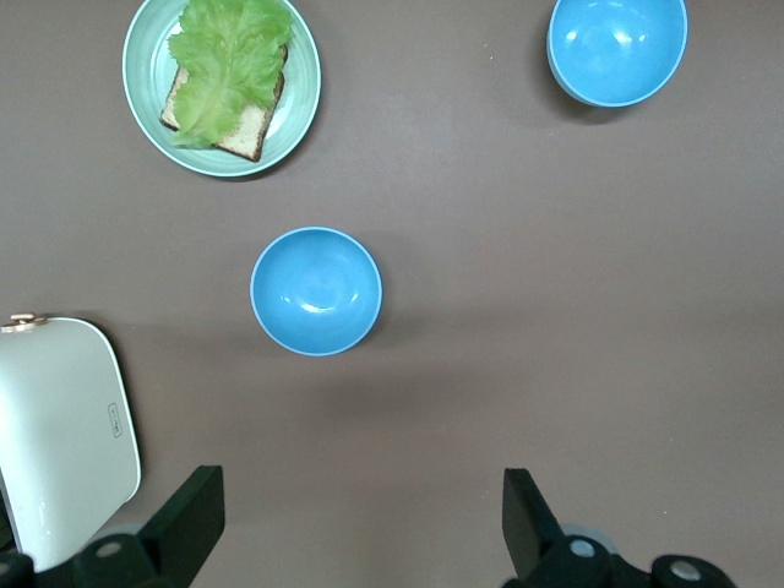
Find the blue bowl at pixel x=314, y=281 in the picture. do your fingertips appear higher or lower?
lower
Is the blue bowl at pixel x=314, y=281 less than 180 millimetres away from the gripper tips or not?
no
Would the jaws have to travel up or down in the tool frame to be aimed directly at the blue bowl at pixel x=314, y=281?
up
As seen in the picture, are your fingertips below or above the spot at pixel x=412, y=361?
below
